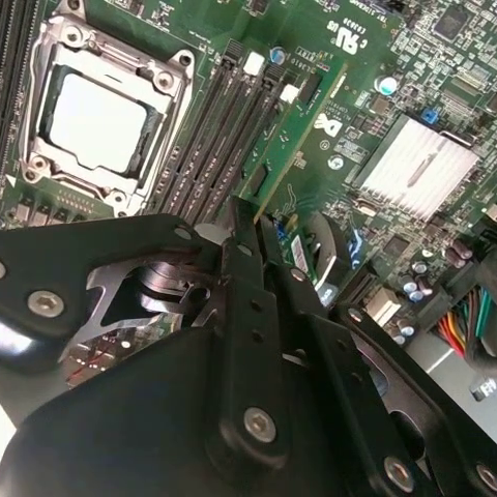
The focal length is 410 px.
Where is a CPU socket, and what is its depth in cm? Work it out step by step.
Position in the image: (107, 106)
Edges: (77, 190), (122, 43)
Span in pixels = √((122 - 77)² + (190 - 43)²) = 154 px
Actual span ≈ 8.2 cm
Distance from the camera = focal length × actual span / span in pixels = 410 × 8.2 / 154 = 21.8 cm
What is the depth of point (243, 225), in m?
0.15
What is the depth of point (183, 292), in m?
0.12
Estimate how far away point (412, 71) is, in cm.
19.5
